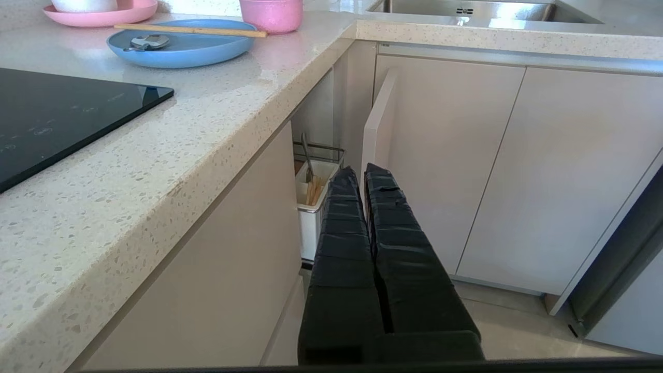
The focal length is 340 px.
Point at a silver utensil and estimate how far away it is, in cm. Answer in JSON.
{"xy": [153, 42], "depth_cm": 46.5}
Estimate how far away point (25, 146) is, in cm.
25.6
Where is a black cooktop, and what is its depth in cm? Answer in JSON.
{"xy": [60, 110], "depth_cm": 30.9}
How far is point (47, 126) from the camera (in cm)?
28.3
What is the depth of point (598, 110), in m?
0.69
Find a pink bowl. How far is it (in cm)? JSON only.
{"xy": [275, 16], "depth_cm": 56.6}
